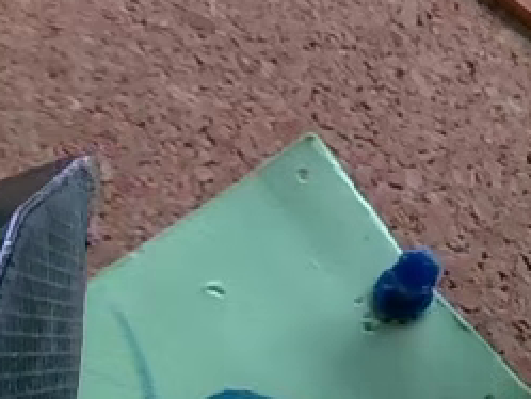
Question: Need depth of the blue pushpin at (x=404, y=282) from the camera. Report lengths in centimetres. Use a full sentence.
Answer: Relative to the camera, the blue pushpin at (x=404, y=282) sits at a depth of 10.7 cm.

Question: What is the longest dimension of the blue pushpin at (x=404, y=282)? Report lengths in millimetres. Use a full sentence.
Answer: In real life, the blue pushpin at (x=404, y=282) is about 11 mm long.

